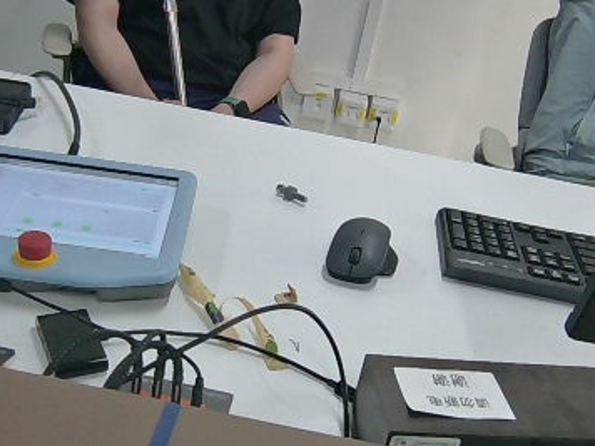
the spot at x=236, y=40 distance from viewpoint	64.3 in
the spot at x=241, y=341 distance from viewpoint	26.3 in
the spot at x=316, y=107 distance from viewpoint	93.2 in
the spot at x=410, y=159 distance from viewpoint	42.3 in
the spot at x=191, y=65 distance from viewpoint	63.1 in
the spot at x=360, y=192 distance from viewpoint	37.9 in
